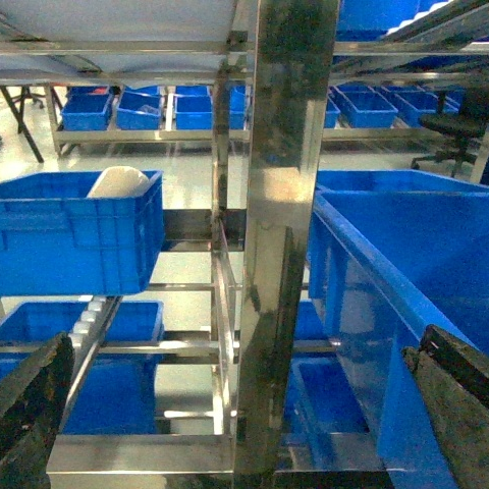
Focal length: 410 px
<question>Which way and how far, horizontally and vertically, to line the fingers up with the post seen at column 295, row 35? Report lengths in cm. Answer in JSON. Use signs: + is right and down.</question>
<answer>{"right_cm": 3.0, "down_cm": -6.1}</answer>
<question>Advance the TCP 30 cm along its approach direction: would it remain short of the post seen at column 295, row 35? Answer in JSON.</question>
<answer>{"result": false}</answer>
